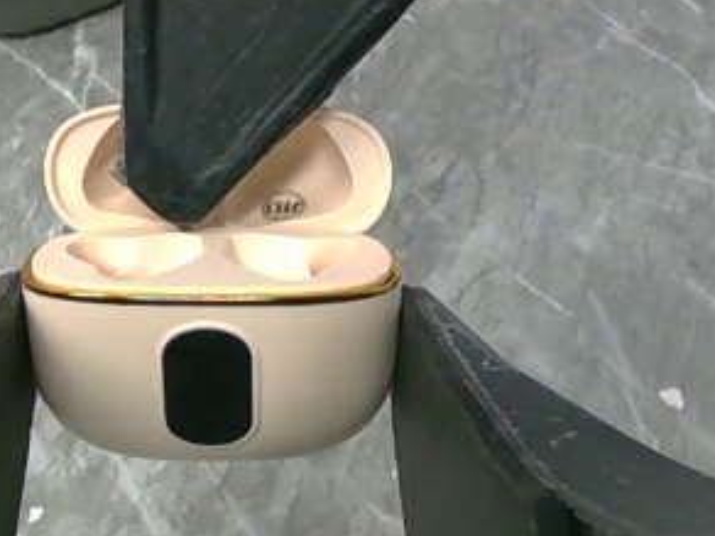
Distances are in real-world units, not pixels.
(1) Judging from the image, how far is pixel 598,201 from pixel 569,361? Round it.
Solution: about 9cm
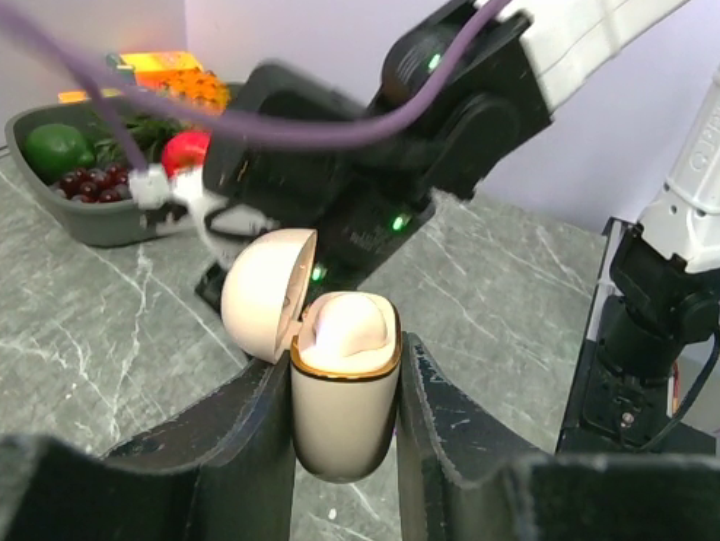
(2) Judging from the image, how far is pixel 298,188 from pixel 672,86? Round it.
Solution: about 57cm
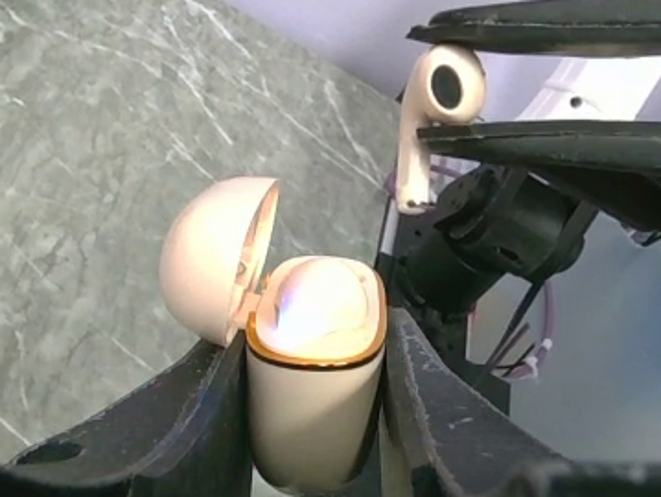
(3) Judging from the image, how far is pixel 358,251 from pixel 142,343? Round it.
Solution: about 20cm
